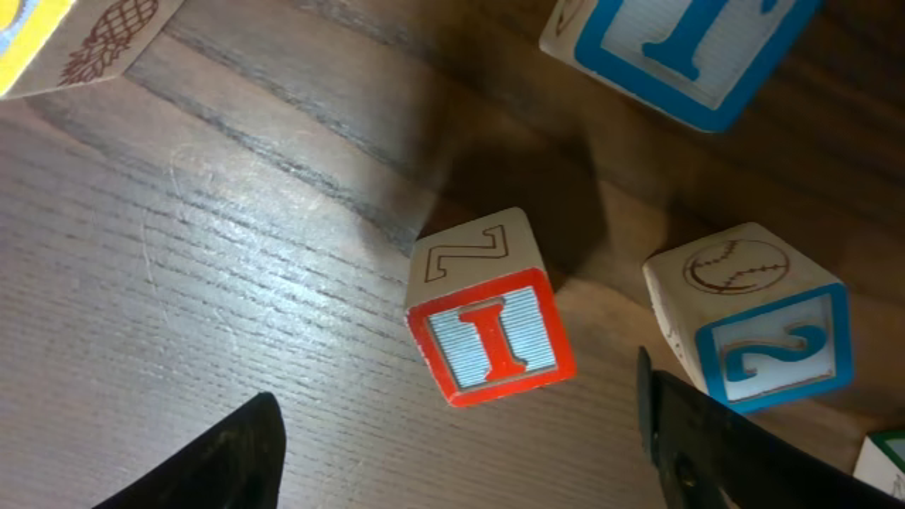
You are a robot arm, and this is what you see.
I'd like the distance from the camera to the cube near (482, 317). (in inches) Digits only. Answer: 3.7
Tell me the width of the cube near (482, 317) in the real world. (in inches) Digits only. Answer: 1.2
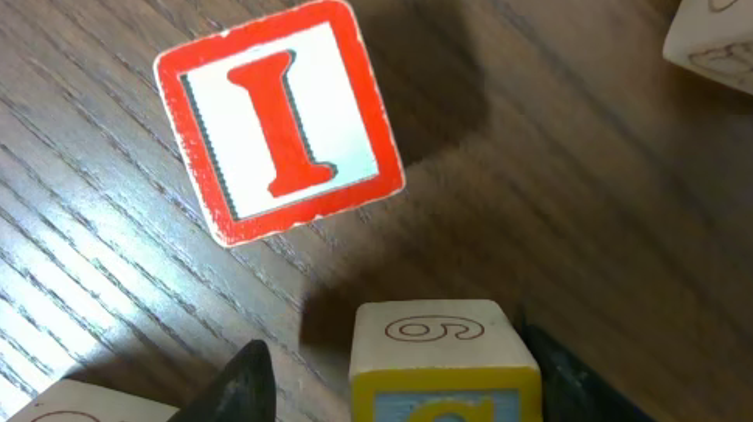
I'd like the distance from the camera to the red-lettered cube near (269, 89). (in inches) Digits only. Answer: 2.8
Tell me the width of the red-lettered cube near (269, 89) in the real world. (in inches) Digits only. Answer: 1.2
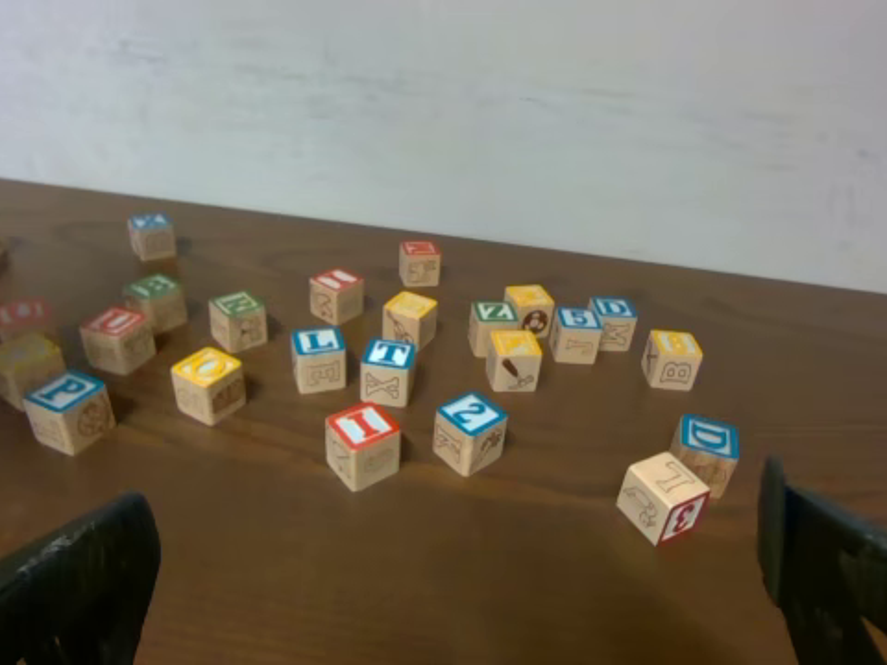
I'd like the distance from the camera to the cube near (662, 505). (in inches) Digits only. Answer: 11.5
